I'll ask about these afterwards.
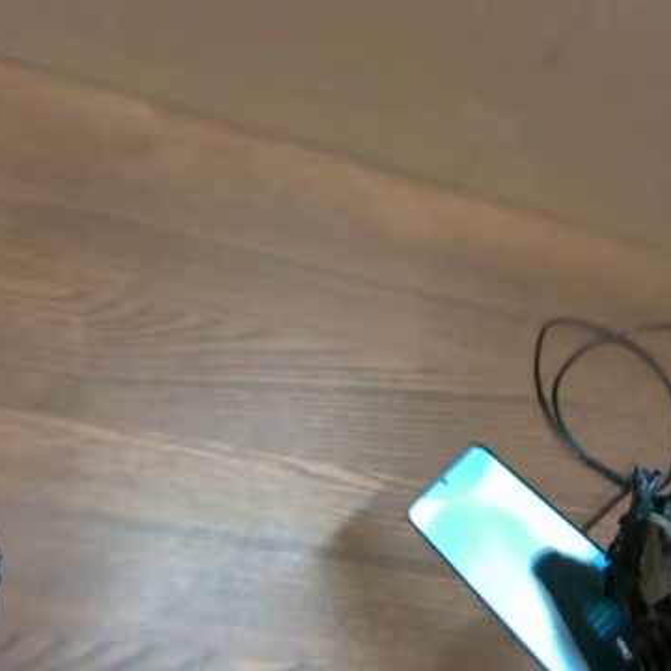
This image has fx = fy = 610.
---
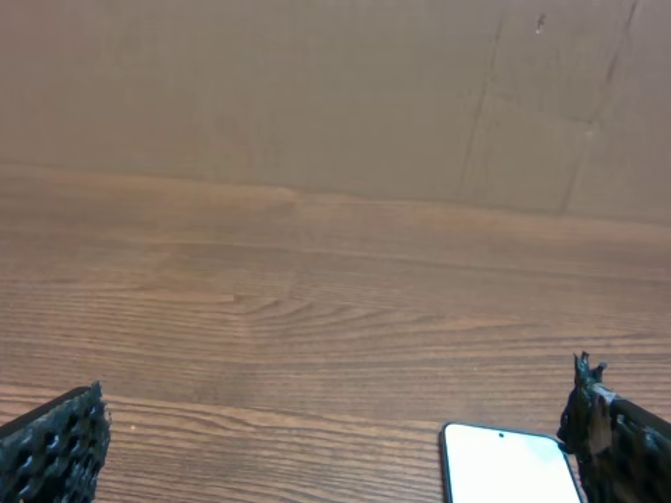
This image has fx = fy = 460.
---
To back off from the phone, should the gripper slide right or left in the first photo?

left

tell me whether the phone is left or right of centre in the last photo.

right

